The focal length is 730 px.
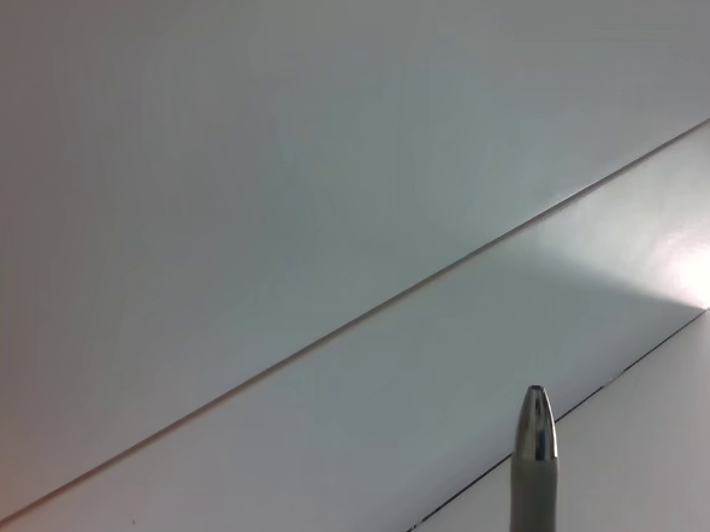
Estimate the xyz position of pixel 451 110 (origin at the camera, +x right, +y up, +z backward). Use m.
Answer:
(0.073, 0.117, -0.555)

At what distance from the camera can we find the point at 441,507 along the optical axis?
2.982ft

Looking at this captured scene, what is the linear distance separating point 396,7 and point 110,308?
0.874 ft

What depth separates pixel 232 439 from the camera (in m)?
0.592

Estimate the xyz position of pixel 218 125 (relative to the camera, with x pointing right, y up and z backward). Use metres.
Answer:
(-0.083, 0.085, -0.448)

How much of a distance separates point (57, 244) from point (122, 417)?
0.145 metres

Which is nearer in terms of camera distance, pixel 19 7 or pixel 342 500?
pixel 19 7

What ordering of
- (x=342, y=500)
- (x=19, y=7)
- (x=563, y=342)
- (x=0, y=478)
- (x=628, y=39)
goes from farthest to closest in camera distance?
(x=563, y=342)
(x=342, y=500)
(x=628, y=39)
(x=0, y=478)
(x=19, y=7)

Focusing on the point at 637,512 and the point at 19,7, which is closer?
the point at 19,7

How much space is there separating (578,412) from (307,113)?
0.701 meters

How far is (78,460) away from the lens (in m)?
0.506

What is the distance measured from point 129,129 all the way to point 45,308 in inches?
4.68

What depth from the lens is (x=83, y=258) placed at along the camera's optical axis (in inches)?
17.19

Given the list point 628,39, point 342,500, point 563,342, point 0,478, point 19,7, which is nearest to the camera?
point 19,7

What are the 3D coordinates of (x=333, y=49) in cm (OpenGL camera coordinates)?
(-1.3, 13.8, -47.2)

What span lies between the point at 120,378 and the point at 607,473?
67.5cm

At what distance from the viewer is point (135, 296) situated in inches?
18.47

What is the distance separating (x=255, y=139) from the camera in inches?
18.36

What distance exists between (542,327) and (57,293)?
555 millimetres

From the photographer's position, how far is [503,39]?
55.3 centimetres

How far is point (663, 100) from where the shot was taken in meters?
0.740

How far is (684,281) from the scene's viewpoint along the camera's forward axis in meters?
1.029

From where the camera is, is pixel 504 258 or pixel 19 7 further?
pixel 504 258
